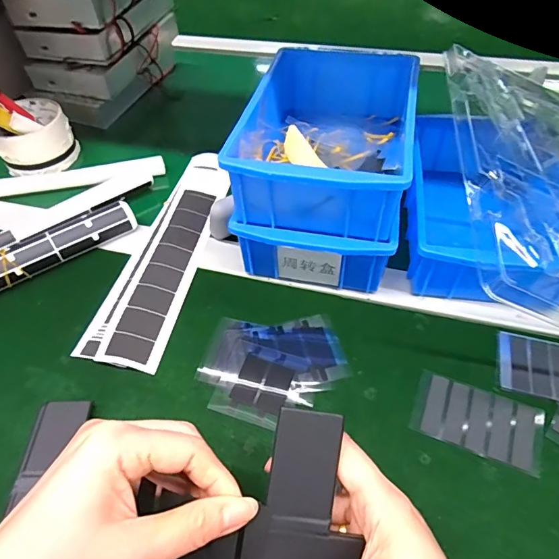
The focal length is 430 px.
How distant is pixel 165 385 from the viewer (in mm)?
337

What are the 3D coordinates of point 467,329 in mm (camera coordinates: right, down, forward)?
(157, 41, 361)

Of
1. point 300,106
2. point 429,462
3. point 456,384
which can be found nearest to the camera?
point 429,462

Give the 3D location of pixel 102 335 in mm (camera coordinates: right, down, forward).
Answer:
(-145, 46, 355)

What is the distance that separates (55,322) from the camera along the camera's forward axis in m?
0.38

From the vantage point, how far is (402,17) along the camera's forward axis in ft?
2.51

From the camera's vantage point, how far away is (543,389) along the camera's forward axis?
32.2 centimetres

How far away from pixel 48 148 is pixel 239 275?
29.6cm

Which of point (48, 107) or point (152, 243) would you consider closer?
point (152, 243)

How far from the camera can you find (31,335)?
0.37 m

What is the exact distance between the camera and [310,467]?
21.7cm

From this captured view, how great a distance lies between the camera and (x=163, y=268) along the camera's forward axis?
40.3cm

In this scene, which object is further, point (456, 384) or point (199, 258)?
point (199, 258)

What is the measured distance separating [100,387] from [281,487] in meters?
0.19

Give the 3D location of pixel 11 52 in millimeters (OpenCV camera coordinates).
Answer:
(-354, -300, 572)

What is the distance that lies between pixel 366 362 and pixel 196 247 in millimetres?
196

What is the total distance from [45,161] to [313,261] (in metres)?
0.36

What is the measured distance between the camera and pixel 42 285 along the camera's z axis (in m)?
0.41

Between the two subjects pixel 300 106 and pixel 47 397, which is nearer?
pixel 47 397

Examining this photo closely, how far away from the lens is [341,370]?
0.34 meters

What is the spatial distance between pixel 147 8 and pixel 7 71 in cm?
20.7

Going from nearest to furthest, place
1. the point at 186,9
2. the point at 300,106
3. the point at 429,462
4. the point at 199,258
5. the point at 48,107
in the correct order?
1. the point at 429,462
2. the point at 199,258
3. the point at 300,106
4. the point at 48,107
5. the point at 186,9

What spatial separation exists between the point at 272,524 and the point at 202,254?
0.867ft
